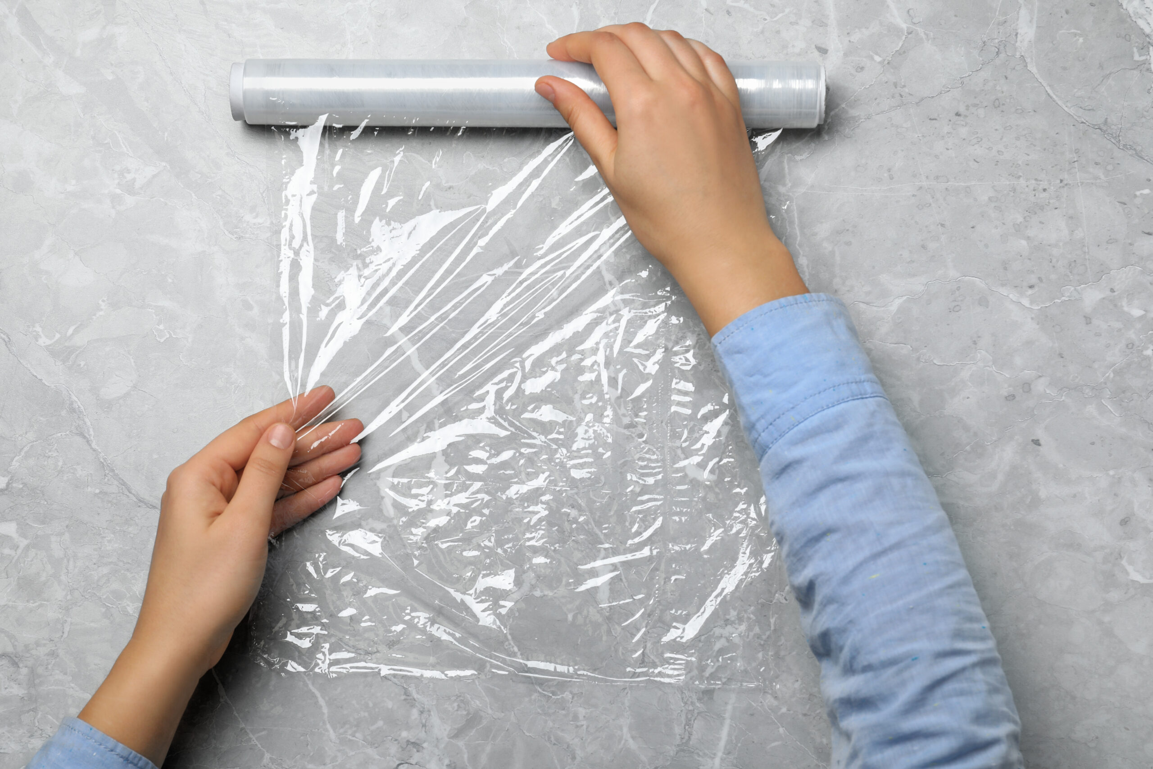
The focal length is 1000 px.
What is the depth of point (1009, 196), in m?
0.534
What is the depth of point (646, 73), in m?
0.498
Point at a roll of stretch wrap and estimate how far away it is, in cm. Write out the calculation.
Pixel: (478, 91)
Edges: (229, 91), (823, 91)
Apparent size = 823 - 229 = 594 px
Real size ≈ 30.5 cm
Distance from the camera = focal length × real size / apparent size = 1000 × 30.5 / 594 = 51.3 cm
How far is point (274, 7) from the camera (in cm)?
55.7
